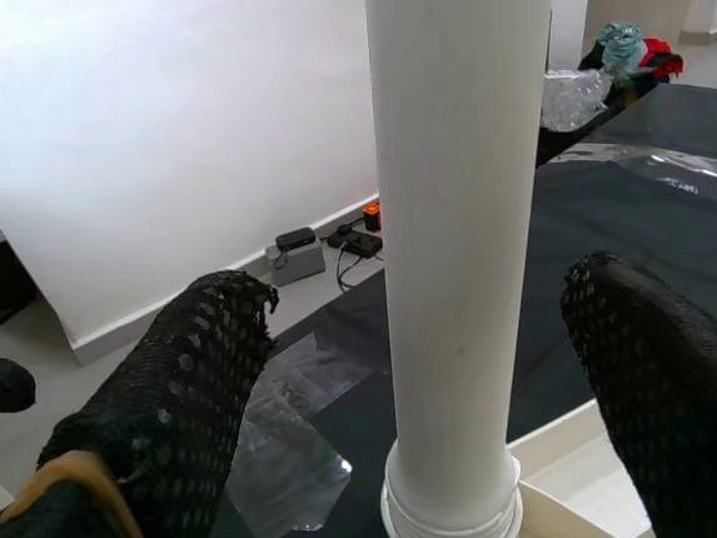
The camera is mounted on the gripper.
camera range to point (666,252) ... 36.6 cm
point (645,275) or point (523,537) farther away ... Point (523,537)
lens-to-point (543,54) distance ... 11.0 cm
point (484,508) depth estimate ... 17.0 cm
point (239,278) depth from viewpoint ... 9.2 cm
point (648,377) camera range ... 7.0 cm
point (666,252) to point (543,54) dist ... 32.1 cm
